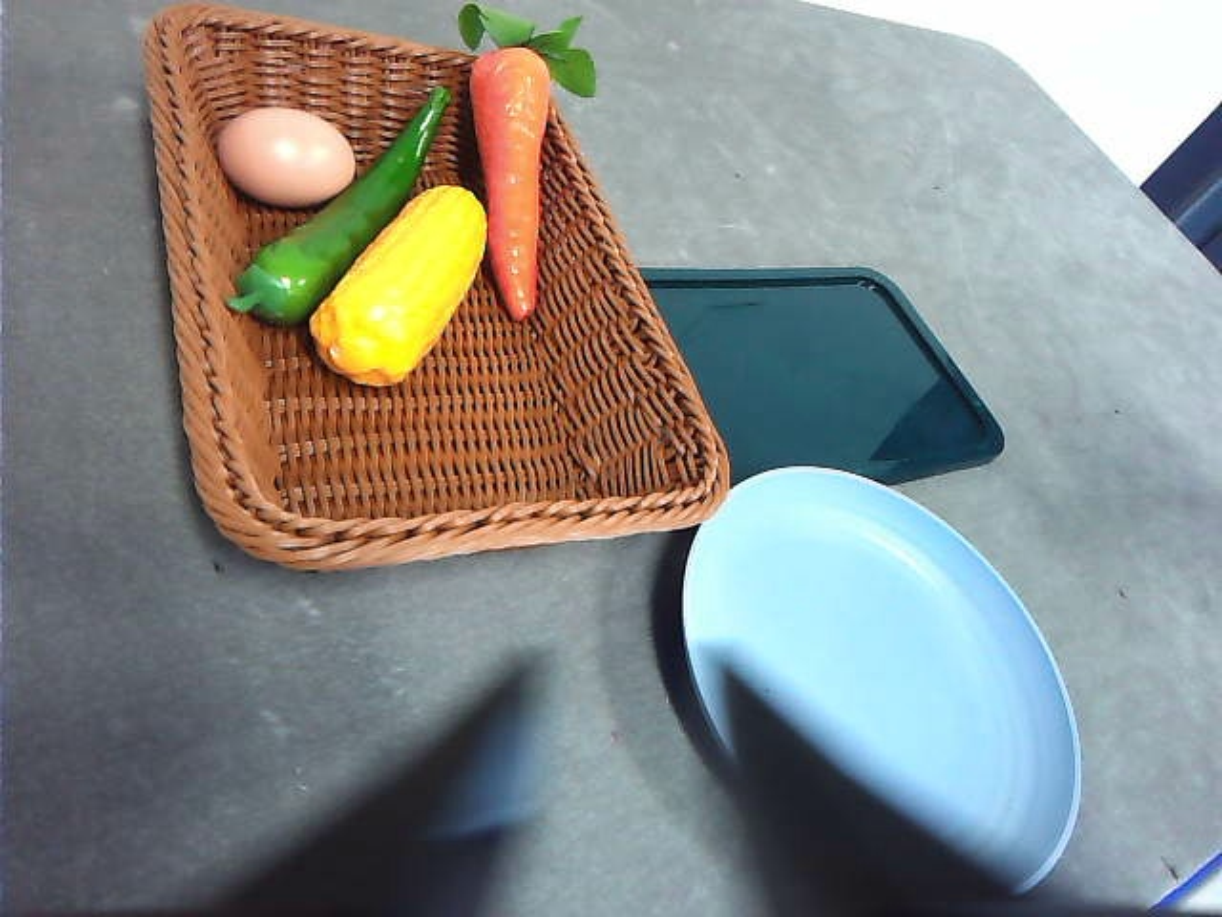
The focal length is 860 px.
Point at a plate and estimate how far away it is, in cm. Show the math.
Position in the image: (850, 606)
Opposite edges: (688, 566), (1078, 747)
Size in the image = √((1078 − 688)² + (747 − 566)²) = 430 px
True size ≈ 19.4 cm
Depth = focal length × true size / size in the image = 860 × 19.4 / 430 = 38.8 cm
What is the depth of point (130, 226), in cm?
38.8
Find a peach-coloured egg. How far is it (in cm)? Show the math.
Position in the image: (287, 157)
Opposite edges: (286, 107), (286, 205)
Size in the image = 205 − 107 = 98 px
True size ≈ 4.3 cm
Depth = focal length × true size / size in the image = 860 × 4.3 / 98 = 37.7 cm
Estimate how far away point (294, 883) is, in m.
0.069
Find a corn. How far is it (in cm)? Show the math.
Position in the image: (388, 310)
Opposite edges: (365, 252), (450, 320)
Size in the image = √((450 − 365)² + (320 − 252)²) = 109 px
True size ≈ 4.3 cm
Depth = focal length × true size / size in the image = 860 × 4.3 / 109 = 33.9 cm
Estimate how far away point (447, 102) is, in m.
0.439
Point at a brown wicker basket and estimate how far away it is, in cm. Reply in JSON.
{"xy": [554, 428], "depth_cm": 40.3}
